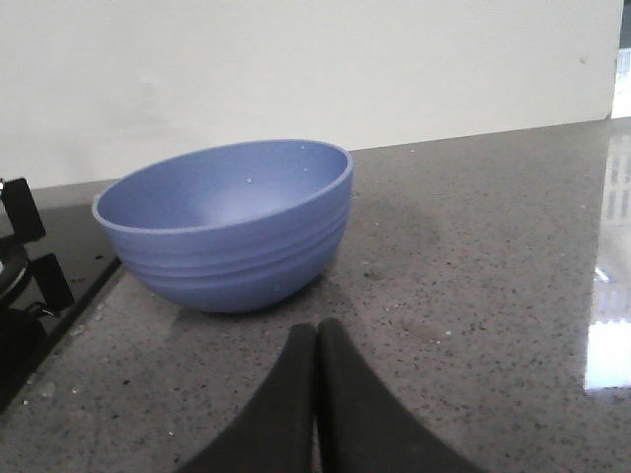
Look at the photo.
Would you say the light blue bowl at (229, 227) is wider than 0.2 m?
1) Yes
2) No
2)
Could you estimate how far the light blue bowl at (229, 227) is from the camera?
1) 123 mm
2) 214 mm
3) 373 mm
2)
